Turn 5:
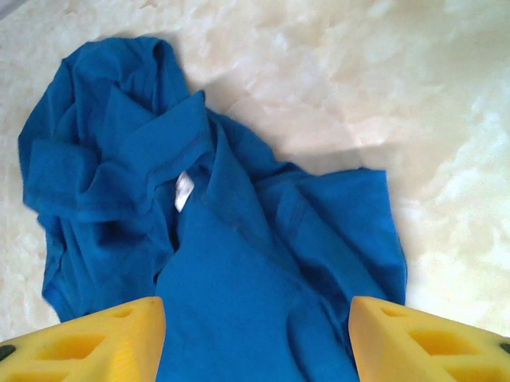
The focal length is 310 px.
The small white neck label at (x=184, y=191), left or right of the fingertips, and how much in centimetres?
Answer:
left by 5.9 cm
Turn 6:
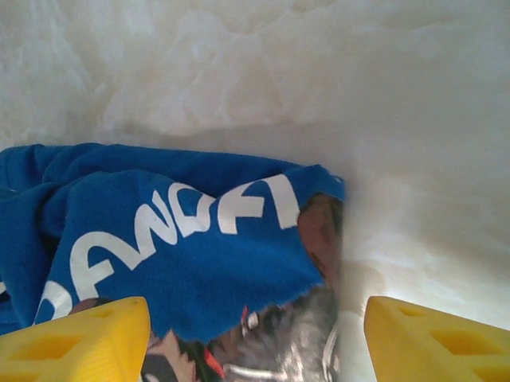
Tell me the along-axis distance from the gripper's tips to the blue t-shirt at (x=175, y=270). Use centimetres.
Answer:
3.3 cm
